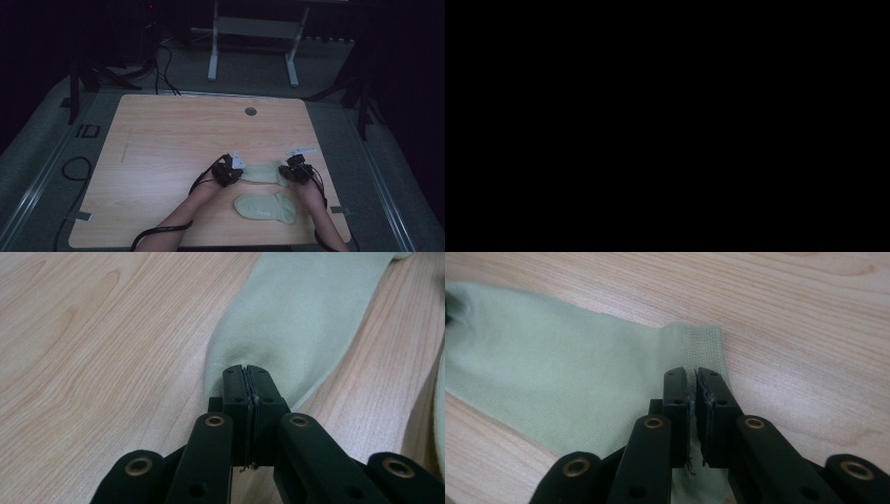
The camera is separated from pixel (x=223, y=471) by 53mm.
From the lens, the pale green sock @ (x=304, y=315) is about 117mm away.
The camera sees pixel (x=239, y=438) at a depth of 77mm.
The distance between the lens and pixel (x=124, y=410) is 117mm.
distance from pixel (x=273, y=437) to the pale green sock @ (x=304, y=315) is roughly 71mm
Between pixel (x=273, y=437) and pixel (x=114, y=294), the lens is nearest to pixel (x=273, y=437).
